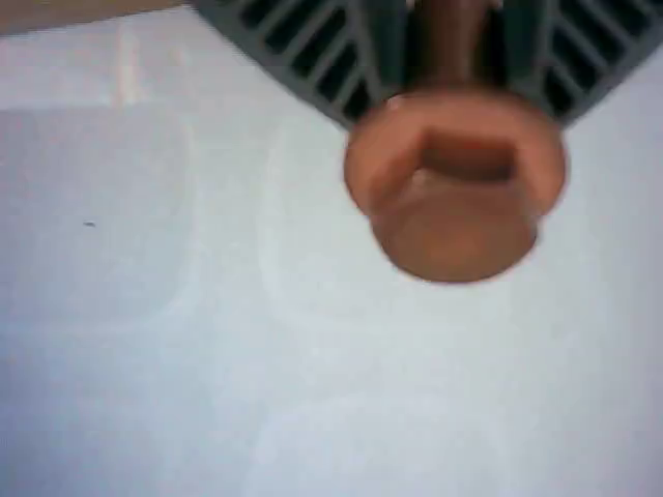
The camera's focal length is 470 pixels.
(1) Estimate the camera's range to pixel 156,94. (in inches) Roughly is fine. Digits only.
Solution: 8
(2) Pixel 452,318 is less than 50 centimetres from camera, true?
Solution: yep
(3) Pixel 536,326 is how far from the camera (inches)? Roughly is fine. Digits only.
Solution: 10
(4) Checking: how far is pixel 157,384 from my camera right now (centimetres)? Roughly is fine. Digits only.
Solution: 26
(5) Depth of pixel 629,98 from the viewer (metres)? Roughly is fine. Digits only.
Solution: 0.20
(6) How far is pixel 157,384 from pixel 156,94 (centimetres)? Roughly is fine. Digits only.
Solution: 15
